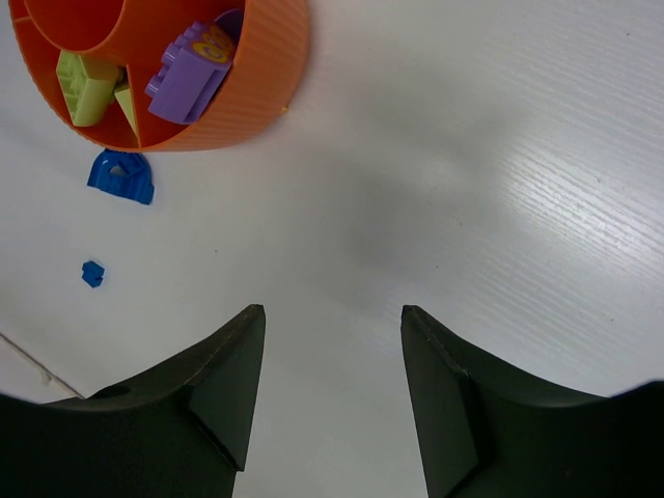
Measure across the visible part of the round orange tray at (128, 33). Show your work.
Real span: about 15.1 cm
Opposite edges: (31, 75), (301, 75)
Span in the image = 301 - 31 = 270 px
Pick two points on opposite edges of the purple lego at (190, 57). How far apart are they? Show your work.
Real span: about 2.5 cm
Opposite edges: (169, 46), (225, 76)
Span in the image = sqrt((225 - 169)^2 + (76 - 46)^2) = 64 px
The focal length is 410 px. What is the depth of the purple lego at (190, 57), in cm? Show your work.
Distance = focal length * real span / span in the image = 410 * 2.5 / 64 = 16.0 cm
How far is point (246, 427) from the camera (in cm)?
11.9
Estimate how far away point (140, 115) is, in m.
0.210
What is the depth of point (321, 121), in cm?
27.5
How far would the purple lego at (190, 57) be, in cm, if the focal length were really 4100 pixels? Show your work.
Distance = focal length * real span / span in the image = 4100 * 2.5 / 64 = 160.2 cm
